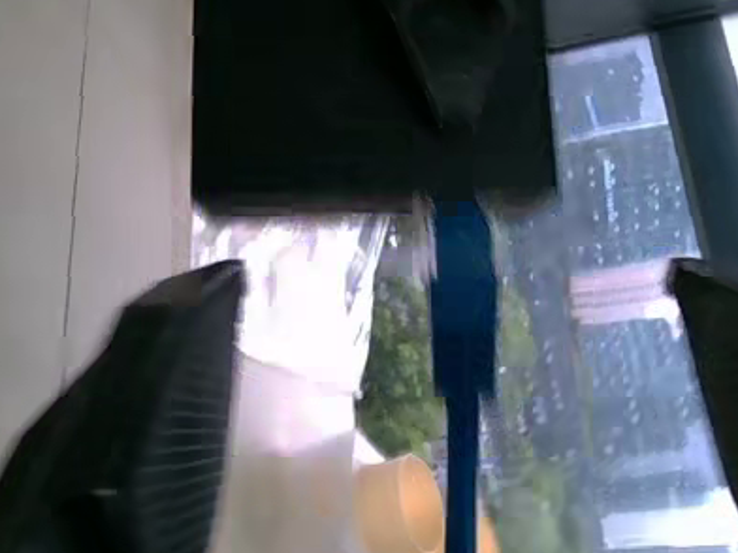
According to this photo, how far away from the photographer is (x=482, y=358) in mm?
100

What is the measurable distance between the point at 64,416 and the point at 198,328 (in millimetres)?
16

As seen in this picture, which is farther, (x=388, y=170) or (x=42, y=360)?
(x=42, y=360)

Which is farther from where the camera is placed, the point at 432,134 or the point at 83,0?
the point at 83,0

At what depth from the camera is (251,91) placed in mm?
109

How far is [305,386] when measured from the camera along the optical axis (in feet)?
1.72

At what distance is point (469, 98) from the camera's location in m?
0.10

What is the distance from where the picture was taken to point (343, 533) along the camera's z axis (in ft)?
1.39

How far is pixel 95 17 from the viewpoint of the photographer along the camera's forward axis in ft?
1.22

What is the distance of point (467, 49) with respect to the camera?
4.14 inches

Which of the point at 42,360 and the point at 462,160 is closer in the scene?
the point at 462,160

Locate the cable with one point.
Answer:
(462, 358)

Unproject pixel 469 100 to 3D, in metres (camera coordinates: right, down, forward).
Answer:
(0.014, -0.025, 0.105)

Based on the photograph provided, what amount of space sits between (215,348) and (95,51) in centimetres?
33.2

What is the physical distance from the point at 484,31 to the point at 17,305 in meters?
0.24

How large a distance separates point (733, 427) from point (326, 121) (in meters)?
0.07

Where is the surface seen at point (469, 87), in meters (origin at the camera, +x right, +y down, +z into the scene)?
(0.014, -0.027, 0.105)

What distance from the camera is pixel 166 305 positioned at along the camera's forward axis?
7.9 centimetres
